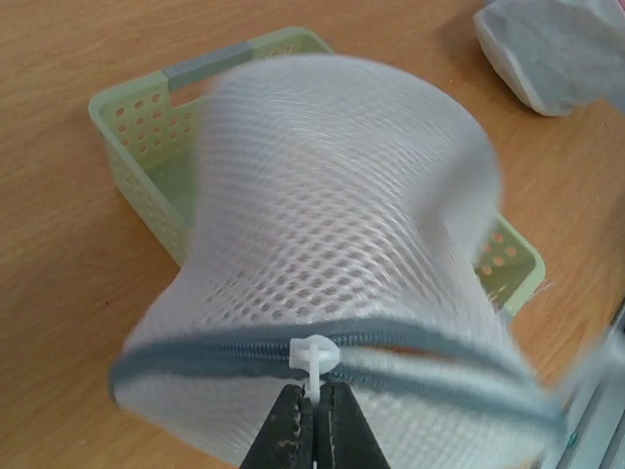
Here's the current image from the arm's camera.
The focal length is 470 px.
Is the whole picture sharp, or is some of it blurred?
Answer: Some of it is blurred
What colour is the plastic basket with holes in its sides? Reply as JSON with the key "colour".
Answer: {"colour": "light green"}
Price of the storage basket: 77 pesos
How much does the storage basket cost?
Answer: 77 pesos
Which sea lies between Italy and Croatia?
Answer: The Adriatic Sea lies between Italy and Croatia.
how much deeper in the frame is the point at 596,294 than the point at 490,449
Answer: ~0.330 metres
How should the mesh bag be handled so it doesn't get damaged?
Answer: Pull gently, without snagging the mesh
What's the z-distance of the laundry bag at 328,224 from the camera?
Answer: ~0.138 metres
